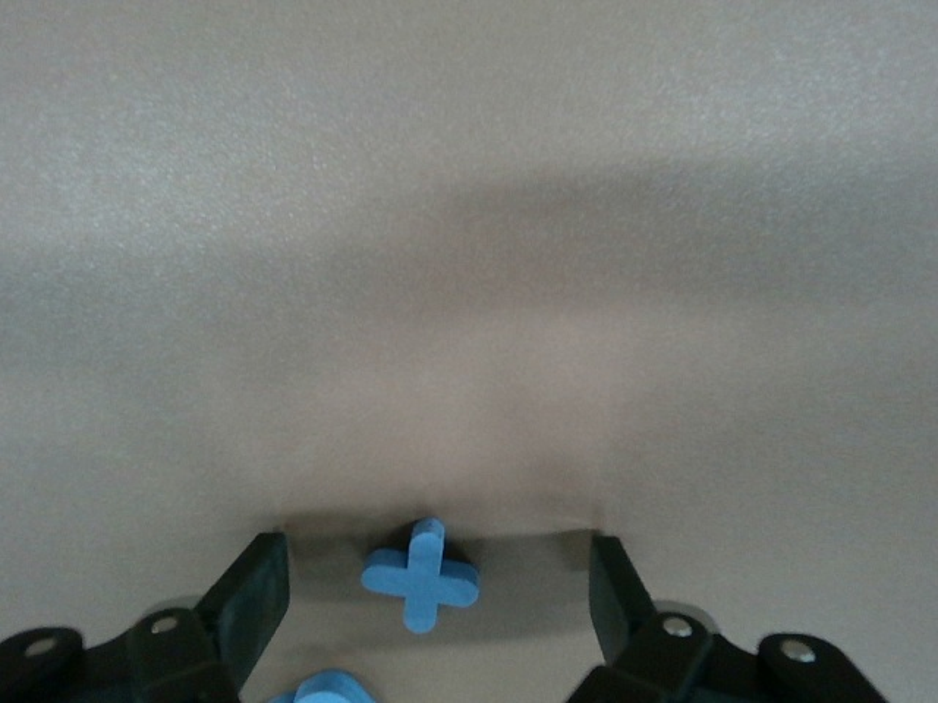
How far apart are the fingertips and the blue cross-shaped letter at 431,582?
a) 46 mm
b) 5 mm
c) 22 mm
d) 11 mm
c) 22 mm
